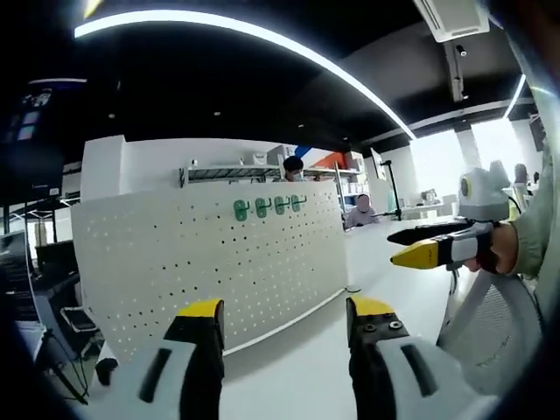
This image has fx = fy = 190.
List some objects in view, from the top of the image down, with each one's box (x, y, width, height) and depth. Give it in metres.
1. white pegboard: [72, 181, 275, 179]; 0.253 m
2. green hook: [274, 196, 16, 19]; 0.445 m
3. green hook: [255, 198, 17, 20]; 0.412 m
4. green hook: [234, 200, 16, 21]; 0.380 m

